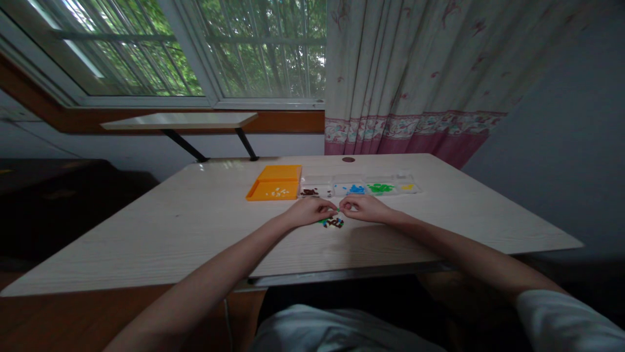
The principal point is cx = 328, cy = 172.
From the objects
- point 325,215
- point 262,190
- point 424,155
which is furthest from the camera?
point 424,155

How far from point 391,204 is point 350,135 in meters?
0.484

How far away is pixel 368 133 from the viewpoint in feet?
2.429

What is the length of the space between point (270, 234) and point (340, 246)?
13.5 cm

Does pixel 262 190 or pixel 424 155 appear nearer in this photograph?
pixel 262 190

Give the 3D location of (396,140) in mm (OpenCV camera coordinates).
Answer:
(362, -227, 803)

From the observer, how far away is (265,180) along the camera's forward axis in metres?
0.470

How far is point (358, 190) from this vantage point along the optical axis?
433 mm

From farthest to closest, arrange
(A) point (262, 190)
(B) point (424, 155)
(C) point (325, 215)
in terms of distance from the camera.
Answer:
(B) point (424, 155) > (A) point (262, 190) > (C) point (325, 215)

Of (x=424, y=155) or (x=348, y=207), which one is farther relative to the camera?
(x=424, y=155)

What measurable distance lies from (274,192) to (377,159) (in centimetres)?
43.1

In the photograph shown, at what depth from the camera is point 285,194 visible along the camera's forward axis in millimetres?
419

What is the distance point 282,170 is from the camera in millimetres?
521

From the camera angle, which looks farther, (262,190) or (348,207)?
(262,190)

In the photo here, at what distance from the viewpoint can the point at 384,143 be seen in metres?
0.835

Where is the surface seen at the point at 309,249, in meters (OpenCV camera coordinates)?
(-0.035, 0.192, 0.282)

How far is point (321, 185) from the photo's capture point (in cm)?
45.4

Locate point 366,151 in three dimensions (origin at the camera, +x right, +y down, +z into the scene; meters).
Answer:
(0.208, -0.154, 0.831)

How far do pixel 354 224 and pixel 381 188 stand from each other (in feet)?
0.581

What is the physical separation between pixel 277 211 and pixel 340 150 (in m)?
0.551

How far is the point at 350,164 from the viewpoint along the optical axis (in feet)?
1.899

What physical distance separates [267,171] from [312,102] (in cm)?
53.9

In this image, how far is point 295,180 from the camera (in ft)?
1.556
